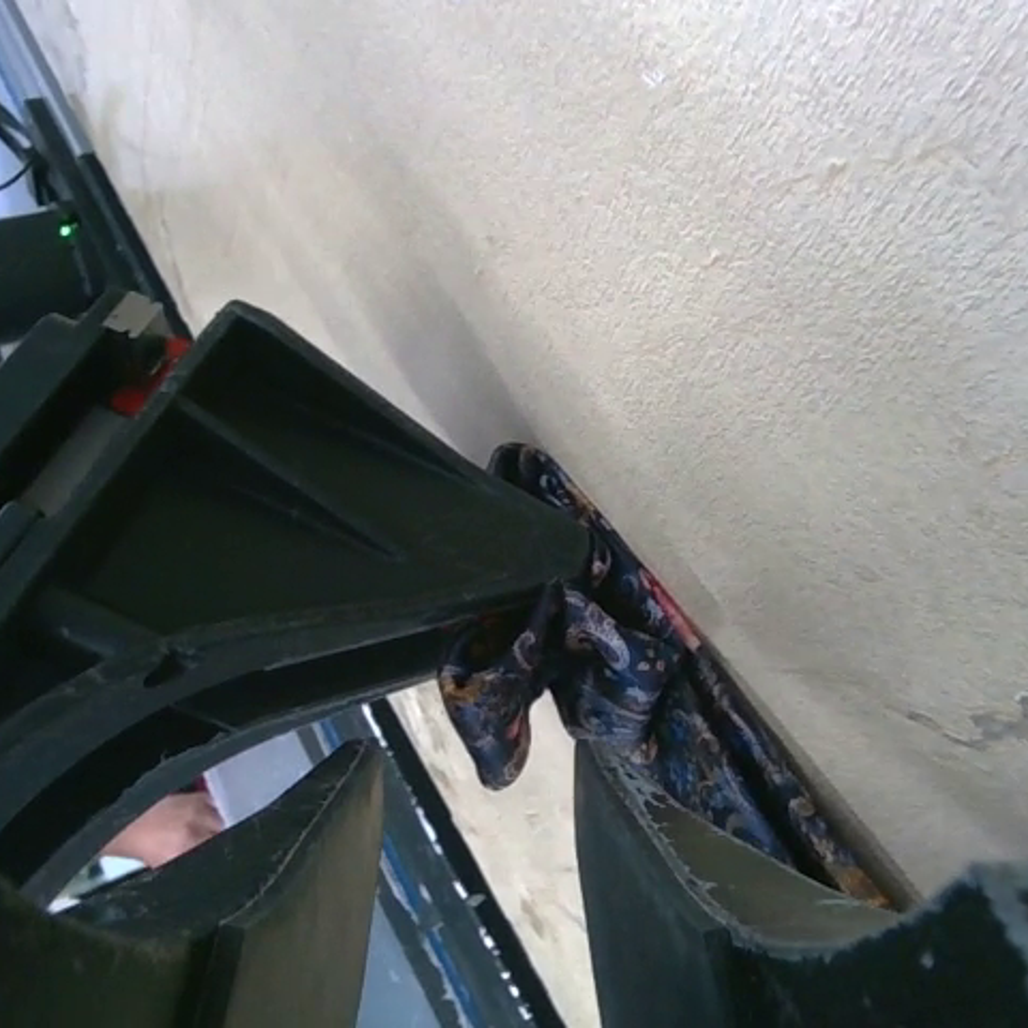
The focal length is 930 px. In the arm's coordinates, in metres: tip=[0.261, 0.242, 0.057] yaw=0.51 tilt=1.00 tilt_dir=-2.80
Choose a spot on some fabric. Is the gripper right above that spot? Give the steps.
Fabric: pixel (605, 647)
Going straight down, the gripper lands at: (687, 645)
Offset right in the picture ≈ -0.012 m
Offset up in the picture ≈ -0.006 m
Picture right, in the arm's axes = (cos(yaw), sin(yaw)) = (cos(0.51), sin(0.51)) = (0.873, 0.488)
Picture up, in the arm's axes = (-sin(yaw), cos(yaw)) = (-0.488, 0.873)
Move = offset right × picture right + offset up × picture up = -0.012 × (0.873, 0.488) + (-0.006) × (-0.488, 0.873) = (-0.008, -0.011) m
New position = tip + move = (0.261, 0.242) + (-0.008, -0.011) = (0.253, 0.231) m
Length of the move = √((-0.008)² + (-0.011)²) = 0.014 m
Lined up (within 0.02 m)? 0.014 < 0.02, so yes
